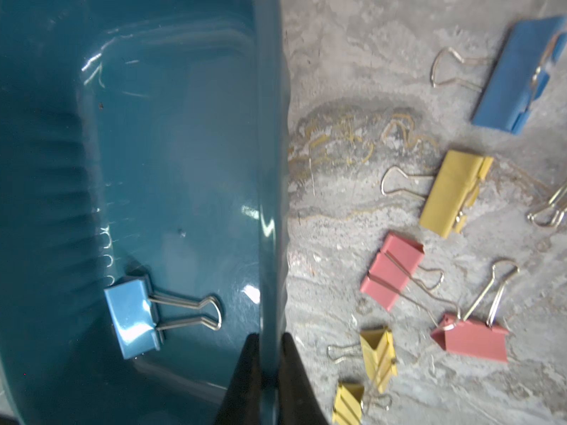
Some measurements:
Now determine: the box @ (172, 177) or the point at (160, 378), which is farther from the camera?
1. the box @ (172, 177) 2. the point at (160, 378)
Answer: 2.
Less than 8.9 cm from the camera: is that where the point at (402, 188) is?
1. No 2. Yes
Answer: 1.
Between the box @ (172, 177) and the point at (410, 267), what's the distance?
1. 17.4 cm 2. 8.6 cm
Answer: 1.
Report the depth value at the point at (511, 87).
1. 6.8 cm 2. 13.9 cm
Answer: 2.
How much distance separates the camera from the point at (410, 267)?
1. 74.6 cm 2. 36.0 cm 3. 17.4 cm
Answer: 3.
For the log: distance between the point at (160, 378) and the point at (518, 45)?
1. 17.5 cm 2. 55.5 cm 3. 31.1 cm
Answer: 3.
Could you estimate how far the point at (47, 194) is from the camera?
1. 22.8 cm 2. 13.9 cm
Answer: 2.
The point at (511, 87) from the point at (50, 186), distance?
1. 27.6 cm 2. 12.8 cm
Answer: 1.
